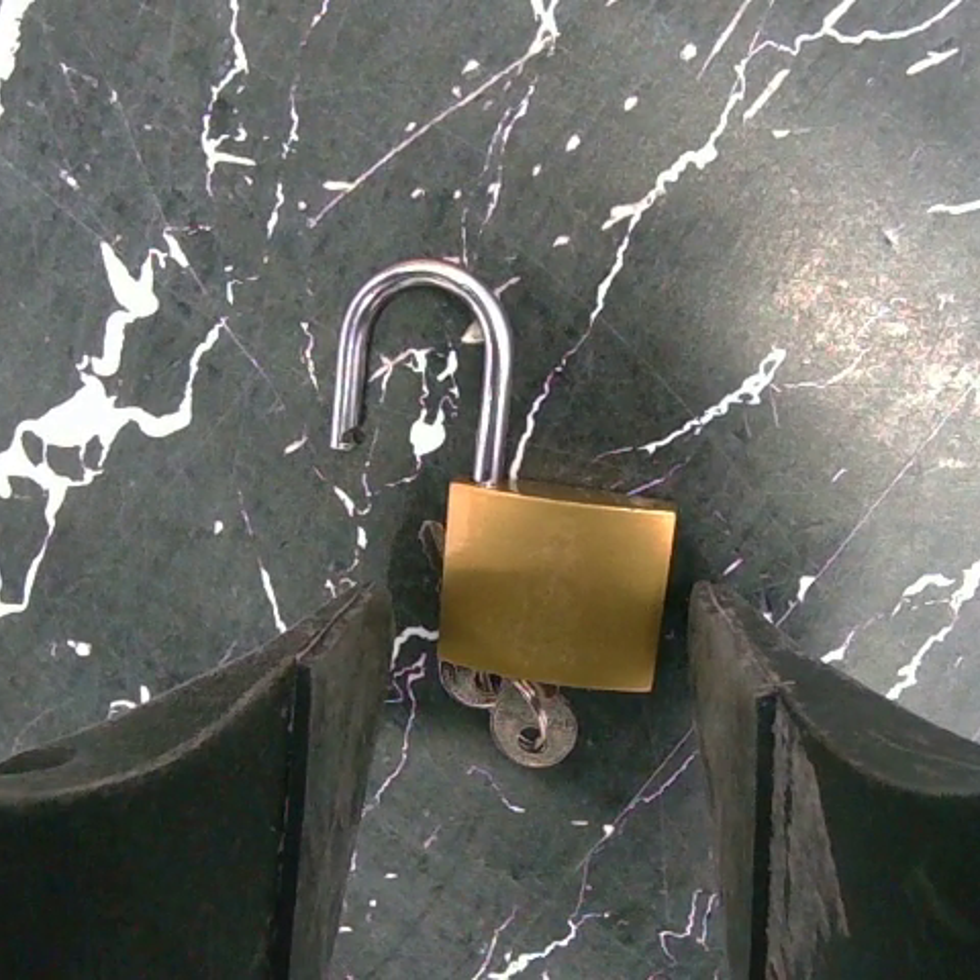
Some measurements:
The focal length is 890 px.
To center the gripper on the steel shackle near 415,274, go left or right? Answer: Left
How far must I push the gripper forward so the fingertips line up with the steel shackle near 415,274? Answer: 3.7 centimeters
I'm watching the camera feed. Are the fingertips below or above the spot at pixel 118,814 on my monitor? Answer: Above
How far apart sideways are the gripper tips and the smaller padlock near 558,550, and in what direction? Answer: Right: 0.4 centimeters
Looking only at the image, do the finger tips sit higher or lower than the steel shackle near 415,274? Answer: Lower
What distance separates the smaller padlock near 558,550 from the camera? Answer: 14.1 centimeters
